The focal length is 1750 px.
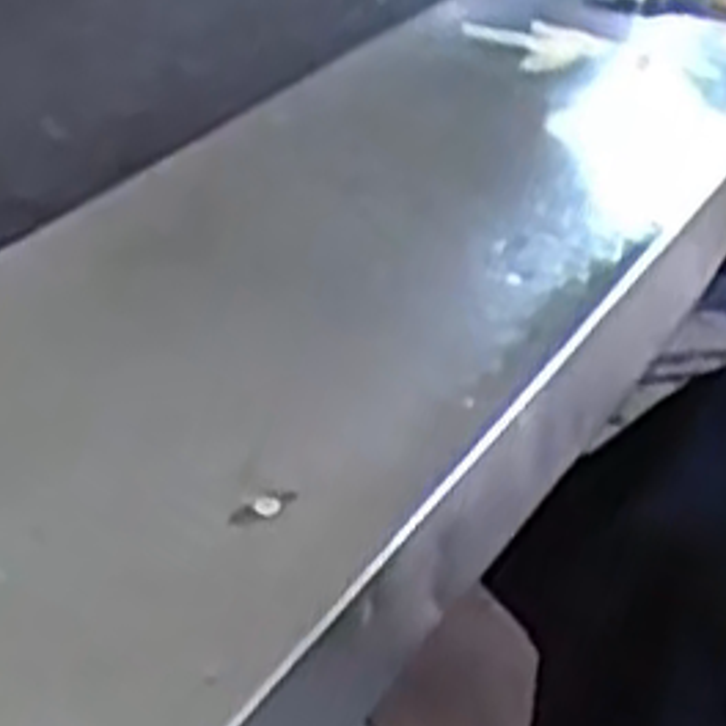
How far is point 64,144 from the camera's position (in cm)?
92.4

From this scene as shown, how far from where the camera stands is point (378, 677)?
798 millimetres

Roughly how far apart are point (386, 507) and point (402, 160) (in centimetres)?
26.3

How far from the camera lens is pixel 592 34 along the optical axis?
3.517ft

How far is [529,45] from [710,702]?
0.398 meters

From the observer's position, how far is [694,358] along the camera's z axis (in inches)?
86.84

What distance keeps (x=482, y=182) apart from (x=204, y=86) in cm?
30.0

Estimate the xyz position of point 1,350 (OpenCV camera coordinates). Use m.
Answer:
(-0.132, -0.004, 0.649)

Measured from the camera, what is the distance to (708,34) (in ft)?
3.750

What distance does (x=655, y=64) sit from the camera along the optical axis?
1082 mm

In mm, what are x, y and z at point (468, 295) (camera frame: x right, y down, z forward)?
(45, -28, 744)

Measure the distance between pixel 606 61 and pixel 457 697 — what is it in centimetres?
51.9

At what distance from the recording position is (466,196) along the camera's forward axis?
2.607ft

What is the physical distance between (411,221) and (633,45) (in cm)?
40.5

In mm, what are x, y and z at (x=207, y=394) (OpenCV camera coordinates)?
(-56, 12, 638)

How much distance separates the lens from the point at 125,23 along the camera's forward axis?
111.9 cm

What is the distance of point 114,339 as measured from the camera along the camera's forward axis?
66.8 centimetres
